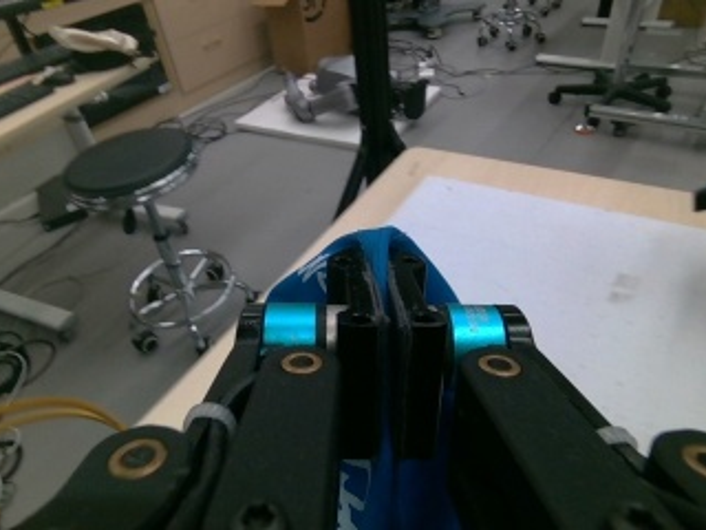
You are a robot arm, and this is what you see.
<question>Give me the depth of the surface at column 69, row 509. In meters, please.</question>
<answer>0.05 meters</answer>
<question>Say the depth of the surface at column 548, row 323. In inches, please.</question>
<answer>20 inches</answer>
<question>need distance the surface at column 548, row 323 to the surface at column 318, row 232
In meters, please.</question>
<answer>1.30 meters</answer>
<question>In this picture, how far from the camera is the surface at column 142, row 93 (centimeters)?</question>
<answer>256 centimeters</answer>
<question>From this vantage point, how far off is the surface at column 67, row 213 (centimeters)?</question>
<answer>196 centimeters</answer>
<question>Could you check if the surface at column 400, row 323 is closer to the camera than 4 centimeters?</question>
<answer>no</answer>
